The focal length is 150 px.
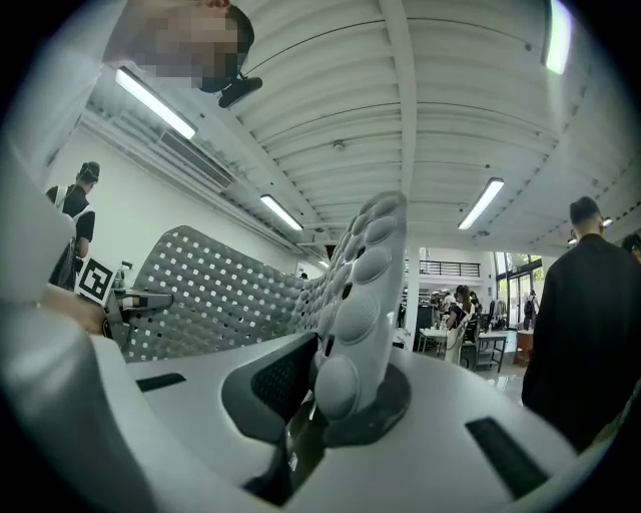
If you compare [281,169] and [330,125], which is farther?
[281,169]

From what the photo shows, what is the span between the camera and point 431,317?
2.731 meters

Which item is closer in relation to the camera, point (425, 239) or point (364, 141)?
point (364, 141)

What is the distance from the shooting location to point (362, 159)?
161.3 centimetres

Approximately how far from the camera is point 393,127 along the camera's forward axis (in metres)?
1.133

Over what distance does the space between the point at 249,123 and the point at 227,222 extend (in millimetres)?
2124

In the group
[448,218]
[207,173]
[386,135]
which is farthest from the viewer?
[448,218]

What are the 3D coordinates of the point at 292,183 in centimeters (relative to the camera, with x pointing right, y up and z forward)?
(-44.6, 113.5, 223.0)

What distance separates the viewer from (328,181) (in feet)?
6.859

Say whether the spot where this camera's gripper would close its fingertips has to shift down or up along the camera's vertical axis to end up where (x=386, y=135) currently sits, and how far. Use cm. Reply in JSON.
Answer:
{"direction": "up", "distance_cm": 128.4}

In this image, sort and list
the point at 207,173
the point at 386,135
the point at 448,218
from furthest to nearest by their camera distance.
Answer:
the point at 448,218, the point at 207,173, the point at 386,135

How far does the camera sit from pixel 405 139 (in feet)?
3.818

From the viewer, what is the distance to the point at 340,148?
1467mm

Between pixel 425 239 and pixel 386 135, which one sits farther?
pixel 425 239

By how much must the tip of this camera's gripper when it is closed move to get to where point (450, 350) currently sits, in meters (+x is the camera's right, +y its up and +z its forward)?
(1.782, -1.248, 1.392)

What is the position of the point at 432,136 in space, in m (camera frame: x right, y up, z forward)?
(1.113, 1.197, 1.076)

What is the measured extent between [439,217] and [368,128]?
212.8 cm

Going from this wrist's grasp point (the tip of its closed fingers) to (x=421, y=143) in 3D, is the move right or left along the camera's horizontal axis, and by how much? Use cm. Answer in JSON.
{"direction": "right", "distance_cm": 105.5}

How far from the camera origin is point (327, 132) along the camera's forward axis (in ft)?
4.372

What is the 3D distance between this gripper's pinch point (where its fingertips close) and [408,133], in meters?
1.730

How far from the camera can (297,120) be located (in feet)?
4.003

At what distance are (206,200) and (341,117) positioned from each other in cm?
246.4

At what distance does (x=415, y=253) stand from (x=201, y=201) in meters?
4.358

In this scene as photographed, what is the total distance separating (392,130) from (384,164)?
46.8cm

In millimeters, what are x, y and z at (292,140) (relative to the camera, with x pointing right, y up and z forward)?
(-323, 1315, 1469)

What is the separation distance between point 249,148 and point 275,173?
50.5 cm

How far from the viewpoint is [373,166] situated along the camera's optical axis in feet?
5.524
